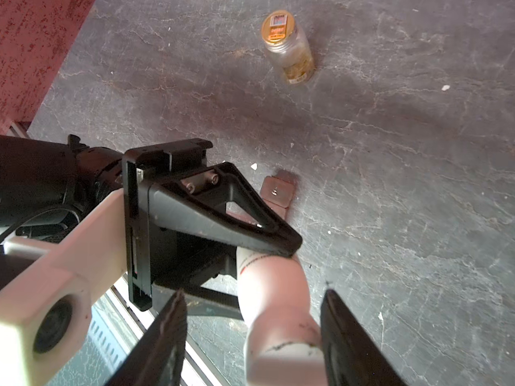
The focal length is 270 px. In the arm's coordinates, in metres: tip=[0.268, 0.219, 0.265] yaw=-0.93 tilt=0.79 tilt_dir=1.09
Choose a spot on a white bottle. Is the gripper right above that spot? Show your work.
White bottle: pixel (283, 353)
Where the gripper would land: (265, 296)
Error right in the image ≈ 0.014 m
Error up in the image ≈ -0.012 m
Image right, in the arm's axes = (cos(yaw), sin(yaw)) = (cos(-0.93), sin(-0.93)) = (0.598, -0.802)
Image up, in the arm's axes = (-sin(yaw), cos(yaw)) = (0.802, 0.598)
Move = error right × image right + error up × image up = 0.014 × (0.598, -0.802) + (-0.012) × (0.802, 0.598) = (-0.001, -0.018) m
Target = tip + move = (0.268, 0.219) + (-0.001, -0.018) = (0.267, 0.201) m
Distance to move = √((-0.001)² + (-0.018)²) = 0.018 m
Lined up (within 0.02 m)? 0.018 < 0.02, so yes
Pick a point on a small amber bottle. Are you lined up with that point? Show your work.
Small amber bottle: pixel (283, 37)
Where the gripper would land: (265, 296)
Error right in the image ≈ -0.021 m (measured in the arm's xy plane; from this camera angle, the point appears right of the landing spot)
Error up in the image ≈ 0.206 m
Image right, in the arm's axes = (cos(yaw), sin(yaw)) = (cos(-0.93), sin(-0.93)) = (0.598, -0.802)
Image up, in the arm's axes = (-sin(yaw), cos(yaw)) = (0.802, 0.598)
Move = error right × image right + error up × image up = -0.021 × (0.598, -0.802) + 0.206 × (0.802, 0.598) = (0.153, 0.140) m
Target = tip + move = (0.268, 0.219) + (0.153, 0.140) = (0.421, 0.359) m
Distance to move = √(0.153² + 0.140²) = 0.207 m
Lined up (within 0.02 m)? 0.207 ≥ 0.02, so no
